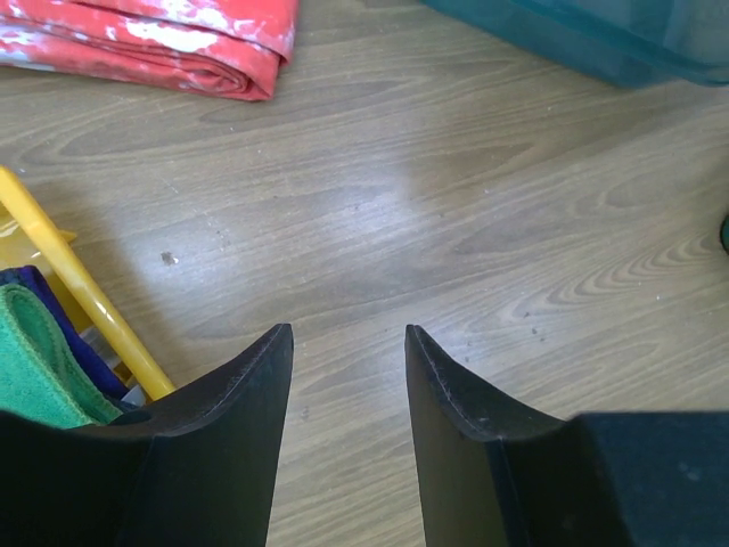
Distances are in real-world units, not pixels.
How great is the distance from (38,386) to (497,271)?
0.32 metres

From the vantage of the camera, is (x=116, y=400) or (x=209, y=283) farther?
(x=209, y=283)

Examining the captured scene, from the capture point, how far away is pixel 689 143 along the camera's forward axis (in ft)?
1.40

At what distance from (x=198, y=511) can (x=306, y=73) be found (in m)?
0.34

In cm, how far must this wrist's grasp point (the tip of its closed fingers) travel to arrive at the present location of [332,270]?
19.8

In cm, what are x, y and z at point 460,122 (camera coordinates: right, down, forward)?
(7.8, -13.0, 37.1)

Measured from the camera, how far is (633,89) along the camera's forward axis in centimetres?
41.2

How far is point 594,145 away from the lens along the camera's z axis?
402 mm

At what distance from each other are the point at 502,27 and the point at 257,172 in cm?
22.9

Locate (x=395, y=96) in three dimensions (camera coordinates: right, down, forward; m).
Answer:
(0.023, -0.147, 0.358)

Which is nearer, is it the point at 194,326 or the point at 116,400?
the point at 116,400

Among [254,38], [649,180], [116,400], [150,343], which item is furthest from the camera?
[649,180]

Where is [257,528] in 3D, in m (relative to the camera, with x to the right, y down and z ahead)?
(-0.024, 0.055, 0.098)

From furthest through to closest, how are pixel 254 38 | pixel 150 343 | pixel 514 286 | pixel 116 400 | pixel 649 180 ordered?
1. pixel 649 180
2. pixel 514 286
3. pixel 150 343
4. pixel 254 38
5. pixel 116 400

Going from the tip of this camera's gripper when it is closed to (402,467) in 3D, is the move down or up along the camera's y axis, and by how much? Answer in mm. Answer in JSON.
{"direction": "down", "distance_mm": 133}

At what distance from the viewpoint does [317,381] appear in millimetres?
342

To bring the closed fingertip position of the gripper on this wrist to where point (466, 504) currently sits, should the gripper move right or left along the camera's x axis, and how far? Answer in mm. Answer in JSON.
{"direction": "right", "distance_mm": 19}

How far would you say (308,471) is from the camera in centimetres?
34.0

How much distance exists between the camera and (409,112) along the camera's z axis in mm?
360

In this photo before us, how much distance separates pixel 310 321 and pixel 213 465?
0.27 m

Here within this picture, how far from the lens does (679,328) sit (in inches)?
16.70

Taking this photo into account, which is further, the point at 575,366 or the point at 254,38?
the point at 575,366

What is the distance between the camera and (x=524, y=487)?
0.04 meters

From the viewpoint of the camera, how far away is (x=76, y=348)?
24.8cm

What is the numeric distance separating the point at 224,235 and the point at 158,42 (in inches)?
5.09

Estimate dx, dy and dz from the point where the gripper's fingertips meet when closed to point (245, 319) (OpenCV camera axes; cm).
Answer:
(-8.4, 1.1, 18.0)
